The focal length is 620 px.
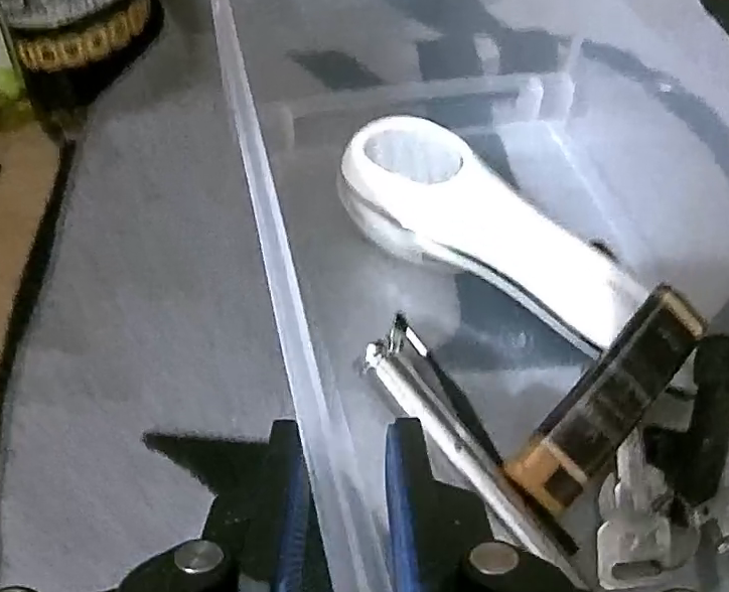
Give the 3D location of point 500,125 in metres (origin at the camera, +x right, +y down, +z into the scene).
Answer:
(0.063, -0.078, 0.273)

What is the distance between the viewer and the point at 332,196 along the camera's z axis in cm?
24.3

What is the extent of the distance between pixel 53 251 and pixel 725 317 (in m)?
0.272

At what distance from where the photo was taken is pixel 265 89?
23.4 cm

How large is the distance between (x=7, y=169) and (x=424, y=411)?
234mm

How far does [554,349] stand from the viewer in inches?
8.19

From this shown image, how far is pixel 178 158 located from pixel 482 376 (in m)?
0.154

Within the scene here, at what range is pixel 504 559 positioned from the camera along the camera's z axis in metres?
0.078

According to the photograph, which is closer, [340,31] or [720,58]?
[340,31]

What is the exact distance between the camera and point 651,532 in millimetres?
171

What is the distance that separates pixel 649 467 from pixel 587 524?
0.087 feet

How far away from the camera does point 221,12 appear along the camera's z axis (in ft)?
0.626

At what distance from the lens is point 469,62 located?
9.85 inches

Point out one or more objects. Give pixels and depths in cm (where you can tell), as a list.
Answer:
- metal nail clipper [441, 438]
- clear plastic bin [250, 195]
- black-and-gold lighter [604, 408]: 17.0 cm

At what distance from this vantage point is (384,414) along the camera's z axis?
0.636 ft

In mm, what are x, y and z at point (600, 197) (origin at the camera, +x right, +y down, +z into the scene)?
(102, -42, 252)

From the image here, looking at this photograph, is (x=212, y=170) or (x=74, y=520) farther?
(x=212, y=170)

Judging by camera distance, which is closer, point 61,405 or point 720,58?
point 61,405
